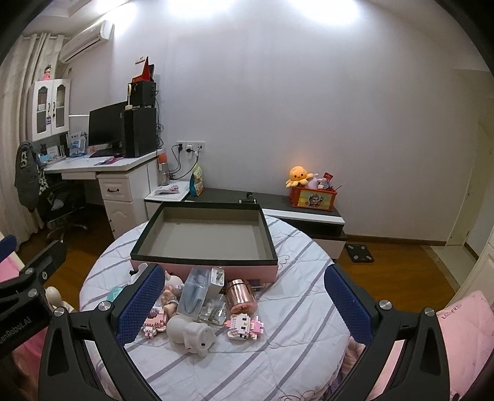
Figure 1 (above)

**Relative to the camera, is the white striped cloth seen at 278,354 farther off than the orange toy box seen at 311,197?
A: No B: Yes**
A

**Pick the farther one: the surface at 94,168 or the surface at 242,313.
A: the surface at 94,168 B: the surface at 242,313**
A

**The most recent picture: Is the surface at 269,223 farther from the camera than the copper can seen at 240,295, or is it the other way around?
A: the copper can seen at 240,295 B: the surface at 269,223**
B

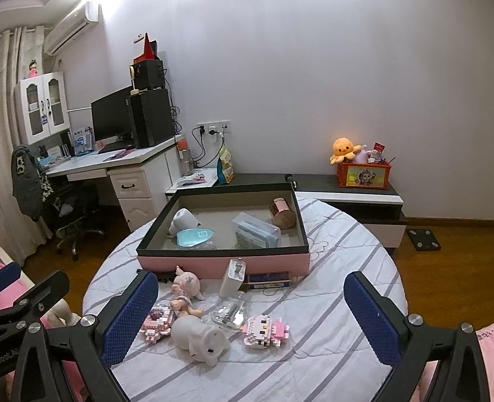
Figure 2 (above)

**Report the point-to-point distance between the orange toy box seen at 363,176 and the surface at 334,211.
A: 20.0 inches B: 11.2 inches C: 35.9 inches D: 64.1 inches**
C

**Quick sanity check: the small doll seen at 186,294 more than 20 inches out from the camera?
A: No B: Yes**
A

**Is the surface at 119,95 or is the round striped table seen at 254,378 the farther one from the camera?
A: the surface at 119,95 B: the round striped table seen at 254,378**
A

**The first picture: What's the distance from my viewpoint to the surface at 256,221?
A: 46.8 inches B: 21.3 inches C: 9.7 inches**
B

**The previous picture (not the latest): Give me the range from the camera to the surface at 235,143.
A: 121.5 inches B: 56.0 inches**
B

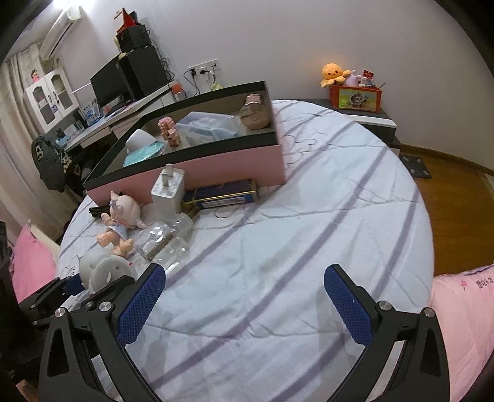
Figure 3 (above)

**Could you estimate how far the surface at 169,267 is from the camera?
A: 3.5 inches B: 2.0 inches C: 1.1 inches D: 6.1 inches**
D

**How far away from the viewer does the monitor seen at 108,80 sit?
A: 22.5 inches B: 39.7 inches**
B

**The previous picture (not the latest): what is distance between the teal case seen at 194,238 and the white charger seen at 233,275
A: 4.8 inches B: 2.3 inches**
A

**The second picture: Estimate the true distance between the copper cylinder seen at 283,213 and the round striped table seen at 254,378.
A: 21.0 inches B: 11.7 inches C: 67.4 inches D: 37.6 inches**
B

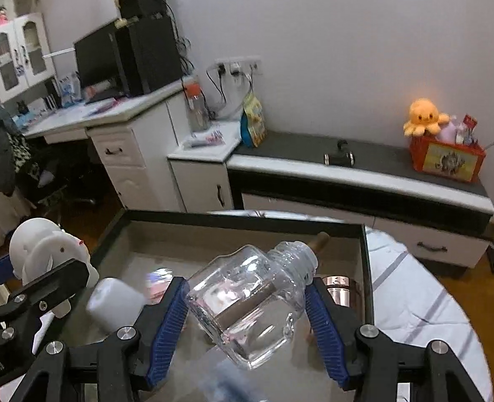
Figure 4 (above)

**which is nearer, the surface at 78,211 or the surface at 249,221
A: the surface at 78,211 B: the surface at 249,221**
B

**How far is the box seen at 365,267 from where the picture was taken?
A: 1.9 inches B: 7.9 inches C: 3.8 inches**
B

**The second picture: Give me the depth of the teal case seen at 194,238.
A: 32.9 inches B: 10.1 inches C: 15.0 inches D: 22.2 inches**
C

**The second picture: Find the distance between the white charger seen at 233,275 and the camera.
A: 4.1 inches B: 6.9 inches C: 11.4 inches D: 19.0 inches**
C

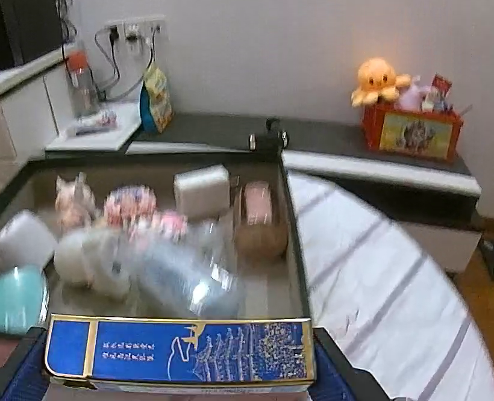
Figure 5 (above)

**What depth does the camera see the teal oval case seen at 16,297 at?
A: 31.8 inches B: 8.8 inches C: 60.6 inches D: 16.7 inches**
B

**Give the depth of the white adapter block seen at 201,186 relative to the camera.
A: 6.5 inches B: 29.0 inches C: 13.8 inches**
C

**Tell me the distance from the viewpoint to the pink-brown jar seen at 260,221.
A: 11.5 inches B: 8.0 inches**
A

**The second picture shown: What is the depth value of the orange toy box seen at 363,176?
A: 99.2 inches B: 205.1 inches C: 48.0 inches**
C

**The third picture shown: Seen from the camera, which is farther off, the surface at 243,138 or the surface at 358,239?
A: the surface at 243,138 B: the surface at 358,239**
A

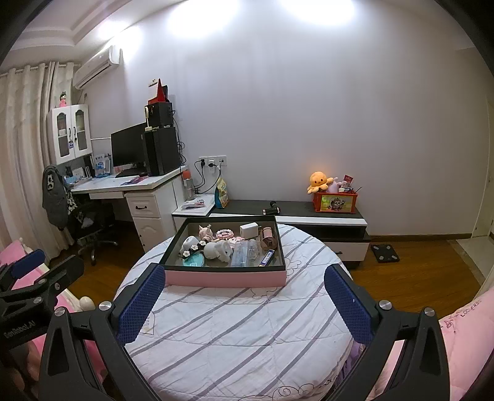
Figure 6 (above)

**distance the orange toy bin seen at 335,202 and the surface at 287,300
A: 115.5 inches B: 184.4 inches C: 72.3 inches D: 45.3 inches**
D

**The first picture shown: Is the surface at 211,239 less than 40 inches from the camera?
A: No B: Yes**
B

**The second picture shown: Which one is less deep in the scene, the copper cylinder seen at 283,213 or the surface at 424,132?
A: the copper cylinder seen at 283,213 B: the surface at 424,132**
A

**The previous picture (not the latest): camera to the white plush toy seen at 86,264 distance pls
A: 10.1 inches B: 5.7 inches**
A

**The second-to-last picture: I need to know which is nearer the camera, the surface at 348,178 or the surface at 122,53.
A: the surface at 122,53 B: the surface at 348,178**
B

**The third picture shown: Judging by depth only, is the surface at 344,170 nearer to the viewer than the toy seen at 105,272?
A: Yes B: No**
B

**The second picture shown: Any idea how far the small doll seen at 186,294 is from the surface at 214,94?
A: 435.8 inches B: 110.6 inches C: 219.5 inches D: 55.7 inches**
D

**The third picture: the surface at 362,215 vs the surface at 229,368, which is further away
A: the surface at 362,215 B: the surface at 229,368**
A

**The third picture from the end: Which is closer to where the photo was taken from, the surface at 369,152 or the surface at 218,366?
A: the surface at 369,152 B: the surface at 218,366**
B

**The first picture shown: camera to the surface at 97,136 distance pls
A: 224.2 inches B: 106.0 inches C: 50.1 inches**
C

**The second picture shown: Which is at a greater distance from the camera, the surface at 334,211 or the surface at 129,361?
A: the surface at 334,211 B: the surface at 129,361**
A

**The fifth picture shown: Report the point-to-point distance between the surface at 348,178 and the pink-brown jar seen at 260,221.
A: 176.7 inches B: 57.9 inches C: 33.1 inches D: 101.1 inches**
C

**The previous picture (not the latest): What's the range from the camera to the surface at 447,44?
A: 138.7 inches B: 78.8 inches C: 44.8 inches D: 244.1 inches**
C

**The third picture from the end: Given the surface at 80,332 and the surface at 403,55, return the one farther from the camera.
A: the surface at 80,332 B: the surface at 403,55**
B

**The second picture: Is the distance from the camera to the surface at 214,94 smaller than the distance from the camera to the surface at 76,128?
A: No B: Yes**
B

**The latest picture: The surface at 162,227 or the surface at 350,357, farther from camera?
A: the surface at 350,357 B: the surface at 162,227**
B

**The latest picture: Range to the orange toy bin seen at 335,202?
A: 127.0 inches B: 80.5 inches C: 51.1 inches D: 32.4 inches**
C

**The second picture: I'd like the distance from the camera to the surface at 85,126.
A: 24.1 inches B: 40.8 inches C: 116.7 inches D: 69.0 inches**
D

